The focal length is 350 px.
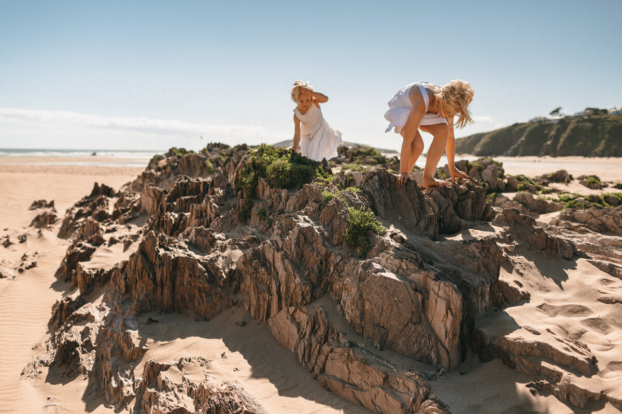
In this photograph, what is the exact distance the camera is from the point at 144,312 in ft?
23.8

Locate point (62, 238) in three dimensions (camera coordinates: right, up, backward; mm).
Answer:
(-10926, -1404, -15398)

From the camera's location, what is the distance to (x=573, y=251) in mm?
6984

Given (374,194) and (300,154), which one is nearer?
(374,194)

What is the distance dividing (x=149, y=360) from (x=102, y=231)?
8.64 m

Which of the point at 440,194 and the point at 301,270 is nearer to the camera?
the point at 301,270

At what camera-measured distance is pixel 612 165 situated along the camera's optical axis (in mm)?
27625

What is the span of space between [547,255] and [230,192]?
25.8 feet

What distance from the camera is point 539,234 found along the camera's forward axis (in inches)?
277

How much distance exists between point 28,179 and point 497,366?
34.4 metres

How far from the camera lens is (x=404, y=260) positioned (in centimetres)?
554

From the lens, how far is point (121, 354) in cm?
673

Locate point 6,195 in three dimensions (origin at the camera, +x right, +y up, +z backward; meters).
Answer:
(-19.36, 0.74, -22.27)

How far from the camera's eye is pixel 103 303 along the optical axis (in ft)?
26.7

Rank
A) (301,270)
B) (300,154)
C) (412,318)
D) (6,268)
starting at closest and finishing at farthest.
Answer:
(412,318) < (301,270) < (300,154) < (6,268)

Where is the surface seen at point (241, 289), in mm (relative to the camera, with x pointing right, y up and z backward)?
(-1432, -1687, -7180)

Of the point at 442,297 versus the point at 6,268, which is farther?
the point at 6,268

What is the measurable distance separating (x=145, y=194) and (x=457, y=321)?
13.8 meters

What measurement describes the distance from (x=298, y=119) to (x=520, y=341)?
7.77 metres

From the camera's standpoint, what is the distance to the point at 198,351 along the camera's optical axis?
6.10 m

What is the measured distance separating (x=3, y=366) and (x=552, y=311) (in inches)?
425

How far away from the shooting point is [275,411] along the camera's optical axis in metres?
4.81

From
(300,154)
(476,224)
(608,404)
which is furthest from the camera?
(300,154)
